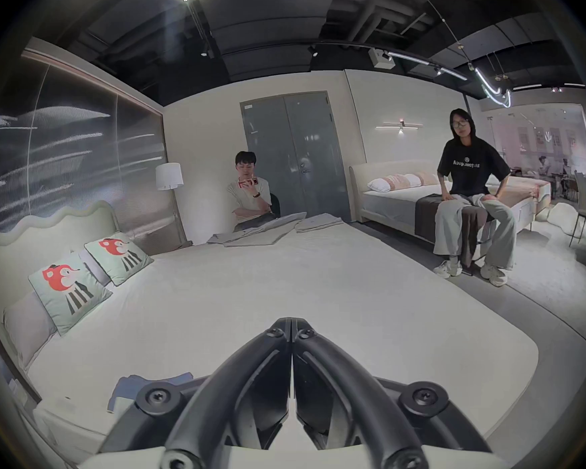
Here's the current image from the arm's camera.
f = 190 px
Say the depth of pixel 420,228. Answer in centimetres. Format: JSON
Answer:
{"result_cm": 152.9}
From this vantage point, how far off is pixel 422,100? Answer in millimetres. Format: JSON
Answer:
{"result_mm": 2702}
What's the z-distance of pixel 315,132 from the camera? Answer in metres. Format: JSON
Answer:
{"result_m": 2.773}
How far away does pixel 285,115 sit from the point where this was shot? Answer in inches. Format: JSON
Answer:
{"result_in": 104.9}
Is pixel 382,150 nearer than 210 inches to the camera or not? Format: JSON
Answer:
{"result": true}
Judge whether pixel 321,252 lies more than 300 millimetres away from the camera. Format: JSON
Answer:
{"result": true}
